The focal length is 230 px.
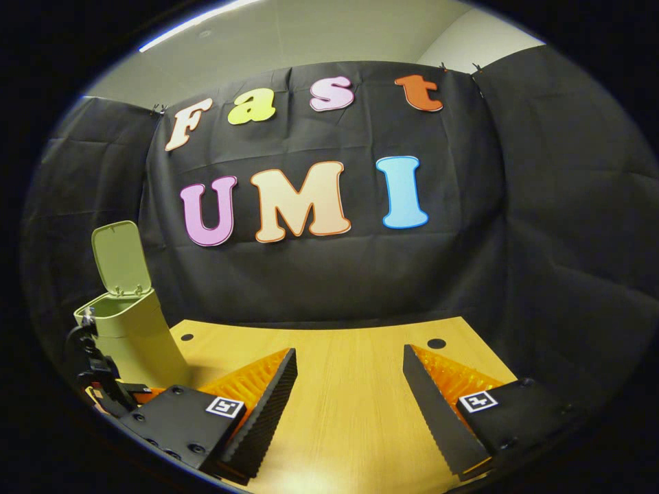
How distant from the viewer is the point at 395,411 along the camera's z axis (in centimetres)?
32.0

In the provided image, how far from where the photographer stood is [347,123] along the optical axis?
32.09 inches

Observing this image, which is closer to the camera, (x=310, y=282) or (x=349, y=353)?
(x=349, y=353)

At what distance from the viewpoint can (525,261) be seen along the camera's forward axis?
625mm

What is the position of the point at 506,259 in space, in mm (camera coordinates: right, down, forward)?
(734, 38, 735)

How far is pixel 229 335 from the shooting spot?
2.344ft

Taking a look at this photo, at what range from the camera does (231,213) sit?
90.4 cm

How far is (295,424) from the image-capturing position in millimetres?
304

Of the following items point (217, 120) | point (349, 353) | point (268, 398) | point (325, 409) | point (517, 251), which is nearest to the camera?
point (268, 398)

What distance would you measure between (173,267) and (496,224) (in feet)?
5.002

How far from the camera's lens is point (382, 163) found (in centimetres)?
78.9

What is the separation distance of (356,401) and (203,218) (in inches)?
39.28

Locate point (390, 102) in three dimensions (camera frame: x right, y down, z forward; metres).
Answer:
(0.246, -0.717, 0.766)

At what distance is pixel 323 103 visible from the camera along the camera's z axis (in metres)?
0.834

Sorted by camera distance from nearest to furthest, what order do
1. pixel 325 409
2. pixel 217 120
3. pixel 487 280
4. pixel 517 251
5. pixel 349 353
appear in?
pixel 325 409
pixel 349 353
pixel 517 251
pixel 487 280
pixel 217 120

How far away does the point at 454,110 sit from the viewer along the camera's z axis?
701 mm

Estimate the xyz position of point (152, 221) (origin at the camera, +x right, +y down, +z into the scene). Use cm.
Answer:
(-99.9, -19.6, 98.1)

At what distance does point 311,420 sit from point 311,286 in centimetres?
59.9

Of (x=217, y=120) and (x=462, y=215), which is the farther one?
(x=217, y=120)

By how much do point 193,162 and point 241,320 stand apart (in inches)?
36.13

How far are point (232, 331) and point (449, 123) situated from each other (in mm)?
1290

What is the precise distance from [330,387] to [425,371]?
444 mm

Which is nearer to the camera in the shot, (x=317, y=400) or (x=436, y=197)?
(x=317, y=400)
